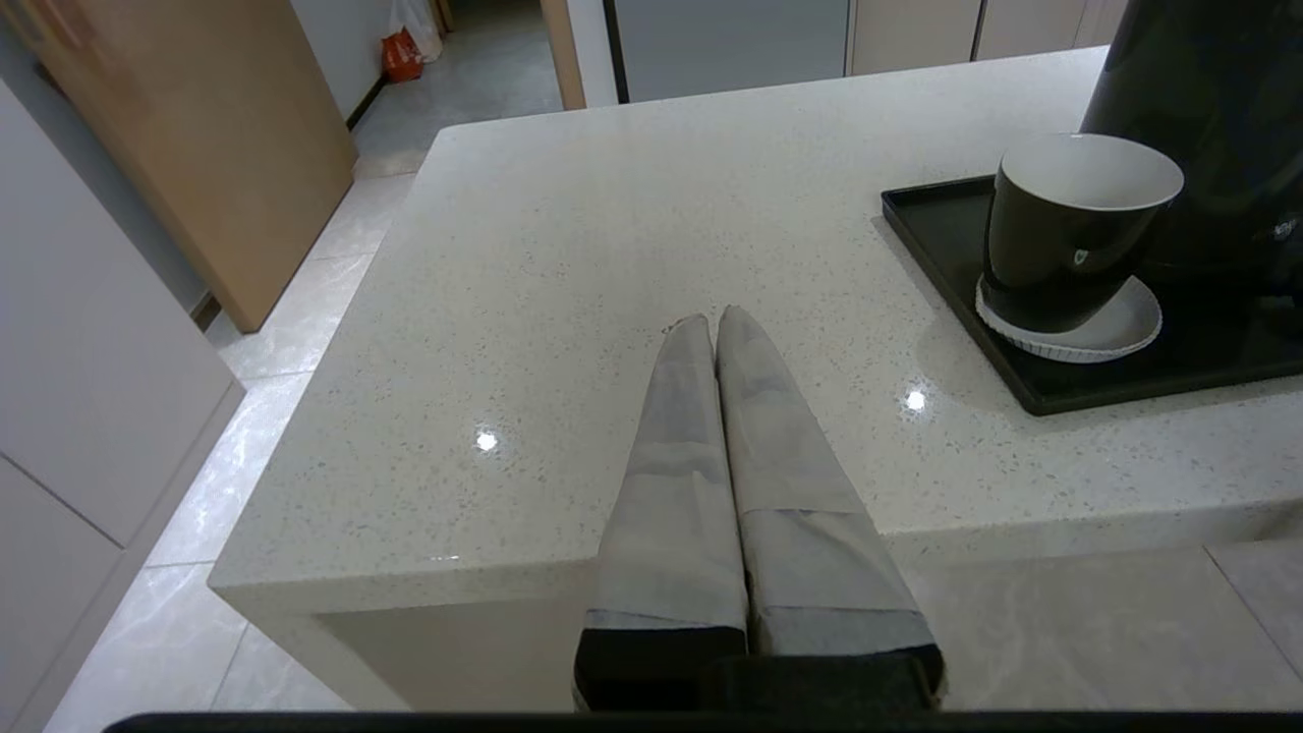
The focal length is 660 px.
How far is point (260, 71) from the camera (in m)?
2.158
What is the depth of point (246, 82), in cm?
207.0
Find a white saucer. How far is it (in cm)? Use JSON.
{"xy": [1124, 327], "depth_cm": 40.2}
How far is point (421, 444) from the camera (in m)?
0.410
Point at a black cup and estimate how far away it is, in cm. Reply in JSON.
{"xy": [1087, 186], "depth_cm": 38.6}
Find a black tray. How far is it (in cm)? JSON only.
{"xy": [1228, 342], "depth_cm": 39.2}
